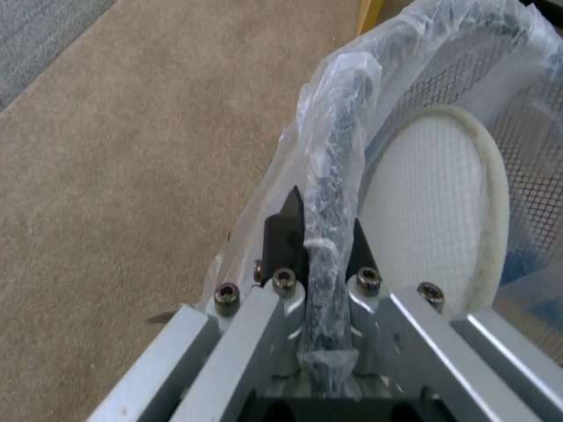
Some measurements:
Please tell me the depth of point (146, 331) as seen from the camera. Report lengths in m.
0.344 m

How far is point (30, 390) from me, looking through this camera? Report lengths in m.
0.299 m

Is point (112, 240) less than 0.2 m out from the lens? (Y/N)
N

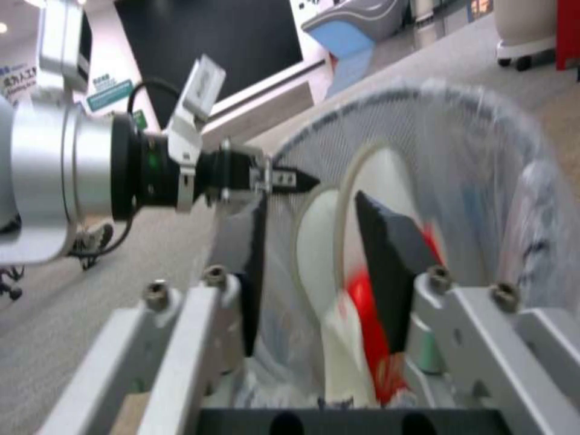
Please tell me the depth of point (176, 186) as seen from the camera. Report lengths in m.
0.213 m

How far is point (57, 207) from me, looking through this camera? Report lengths in m.
0.179 m

Is point (200, 106) less than 0.16 m out from the lens? (Y/N)
N

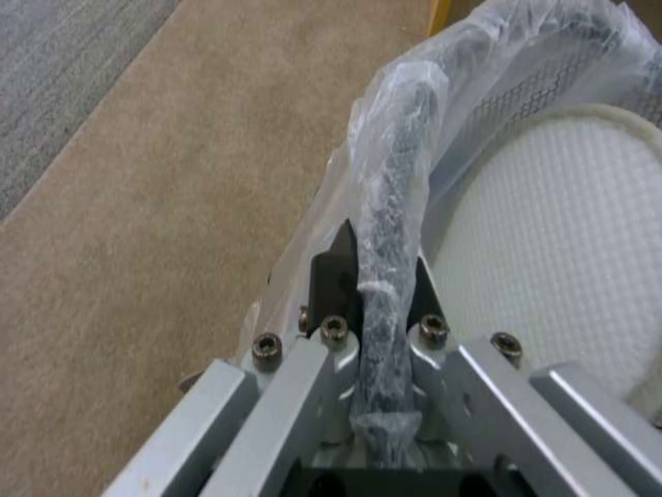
Please tell me the depth of point (394, 296) as seen from the camera. Report lengths in m.
0.098 m

How far is point (121, 273) from me, looking through this camera? Report lengths in m.
0.419 m

Is point (132, 243) less than 0.7 m out from the lens? (Y/N)
Y

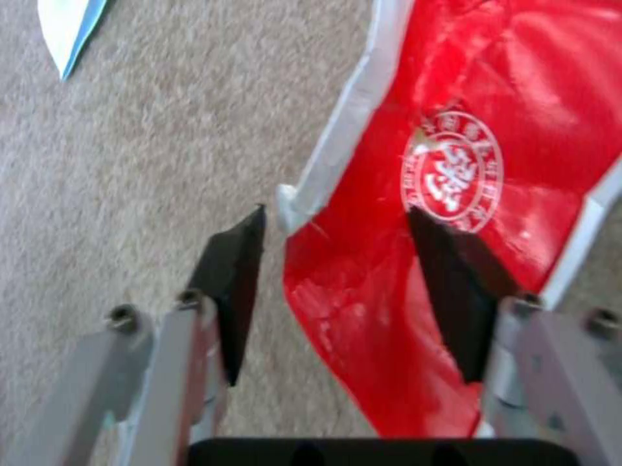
Please tell me the depth of point (125, 81) as seen from the camera. Report lengths in m.
0.229 m

How far is point (175, 123) from me, looking through this camera? Report lengths in m.
0.203 m

Is point (216, 152) less than 0.09 m out from the lens? (Y/N)
N

